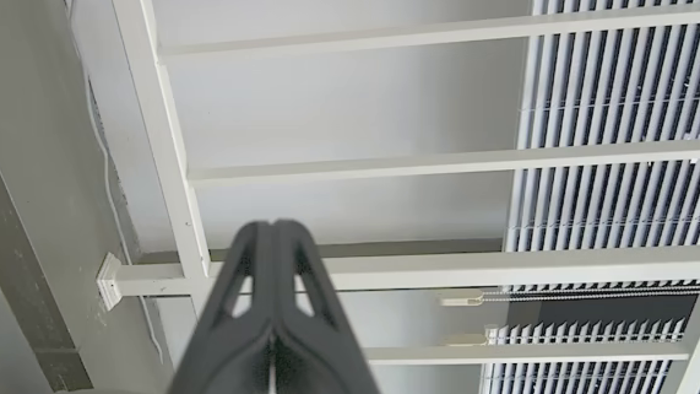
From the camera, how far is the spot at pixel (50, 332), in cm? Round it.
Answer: 81 cm
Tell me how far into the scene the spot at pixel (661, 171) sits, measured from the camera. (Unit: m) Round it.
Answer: 0.94 m
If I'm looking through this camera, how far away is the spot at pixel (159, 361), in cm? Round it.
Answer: 120 cm
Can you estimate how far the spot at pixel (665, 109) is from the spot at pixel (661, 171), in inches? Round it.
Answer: 4 in
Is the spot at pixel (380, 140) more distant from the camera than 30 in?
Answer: yes
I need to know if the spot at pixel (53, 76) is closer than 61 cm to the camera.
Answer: no
